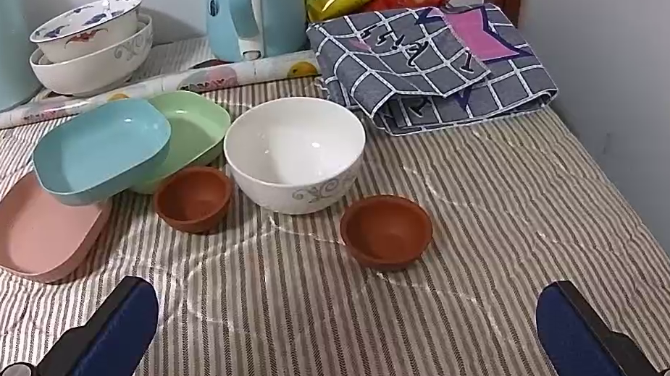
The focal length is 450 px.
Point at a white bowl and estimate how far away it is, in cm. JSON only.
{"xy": [296, 154], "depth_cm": 42.6}
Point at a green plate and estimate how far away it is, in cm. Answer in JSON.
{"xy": [195, 125], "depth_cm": 49.4}
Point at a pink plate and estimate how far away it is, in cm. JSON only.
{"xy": [39, 230], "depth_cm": 36.8}
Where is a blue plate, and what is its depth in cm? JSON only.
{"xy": [101, 150], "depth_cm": 41.4}
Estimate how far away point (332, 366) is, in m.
0.28
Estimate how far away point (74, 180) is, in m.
0.38
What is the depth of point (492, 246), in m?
0.36
